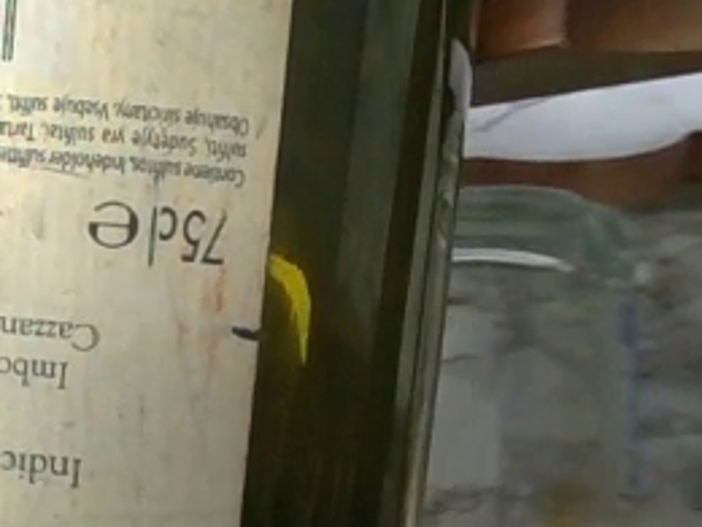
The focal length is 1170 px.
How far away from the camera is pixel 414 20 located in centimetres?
10.7

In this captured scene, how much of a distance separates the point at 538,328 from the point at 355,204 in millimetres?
280

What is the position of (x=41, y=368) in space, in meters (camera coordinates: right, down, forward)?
(-0.024, 0.008, 0.089)

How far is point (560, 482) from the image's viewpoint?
0.385 metres

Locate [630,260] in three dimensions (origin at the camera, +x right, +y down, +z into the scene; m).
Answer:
(0.087, 0.001, 0.407)

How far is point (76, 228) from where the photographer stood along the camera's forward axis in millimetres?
90

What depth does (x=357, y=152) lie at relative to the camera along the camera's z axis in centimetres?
10.2

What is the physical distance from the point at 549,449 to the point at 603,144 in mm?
99

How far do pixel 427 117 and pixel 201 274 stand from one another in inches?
1.11

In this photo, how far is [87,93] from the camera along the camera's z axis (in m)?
0.091

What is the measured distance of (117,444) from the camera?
0.090 meters

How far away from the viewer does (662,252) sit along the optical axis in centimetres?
41.2

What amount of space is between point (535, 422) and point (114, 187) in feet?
1.004

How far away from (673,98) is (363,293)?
311 millimetres

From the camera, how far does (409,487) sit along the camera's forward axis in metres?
0.112

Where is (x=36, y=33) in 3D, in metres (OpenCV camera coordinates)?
(-0.024, -0.018, 0.090)

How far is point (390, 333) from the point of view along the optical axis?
10.6cm
